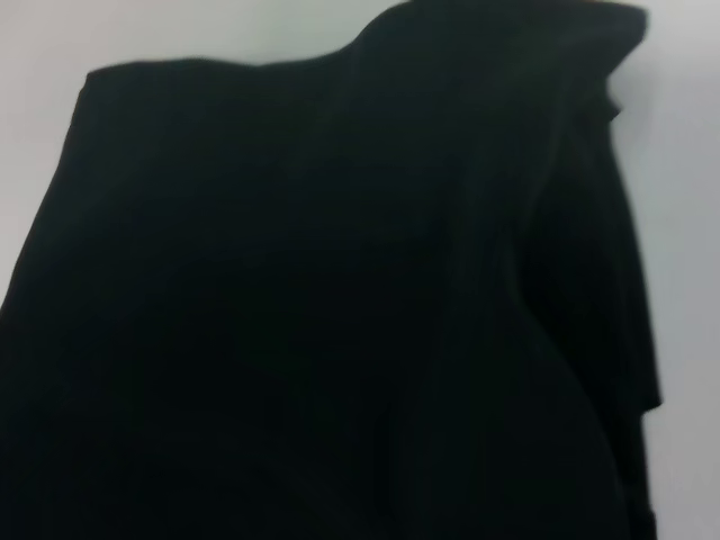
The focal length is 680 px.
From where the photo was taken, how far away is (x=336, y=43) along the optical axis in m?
0.322

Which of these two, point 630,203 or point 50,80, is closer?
point 630,203

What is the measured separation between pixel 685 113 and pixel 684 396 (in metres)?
0.106

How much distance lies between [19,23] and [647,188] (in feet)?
1.183

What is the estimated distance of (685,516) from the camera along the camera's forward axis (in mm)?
214

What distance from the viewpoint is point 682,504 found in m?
0.216

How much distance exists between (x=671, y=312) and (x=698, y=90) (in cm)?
8.8

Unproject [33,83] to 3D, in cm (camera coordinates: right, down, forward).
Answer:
(-18.5, -10.4, 38.1)

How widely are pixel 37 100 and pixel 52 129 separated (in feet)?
0.084

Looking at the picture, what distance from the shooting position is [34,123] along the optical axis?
37.0cm

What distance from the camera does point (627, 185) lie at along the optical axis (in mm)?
256

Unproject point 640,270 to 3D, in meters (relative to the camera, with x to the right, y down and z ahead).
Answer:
(0.097, 0.000, 0.243)

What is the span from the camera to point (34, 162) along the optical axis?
360 mm

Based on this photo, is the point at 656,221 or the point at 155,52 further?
the point at 155,52

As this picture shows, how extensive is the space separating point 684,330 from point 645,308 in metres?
0.014

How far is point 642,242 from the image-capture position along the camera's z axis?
0.809ft

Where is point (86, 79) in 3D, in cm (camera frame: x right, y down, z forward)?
(-15.0, -10.3, 36.8)

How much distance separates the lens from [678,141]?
25.5 centimetres

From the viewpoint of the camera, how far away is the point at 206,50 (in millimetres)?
348

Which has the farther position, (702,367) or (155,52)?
(155,52)
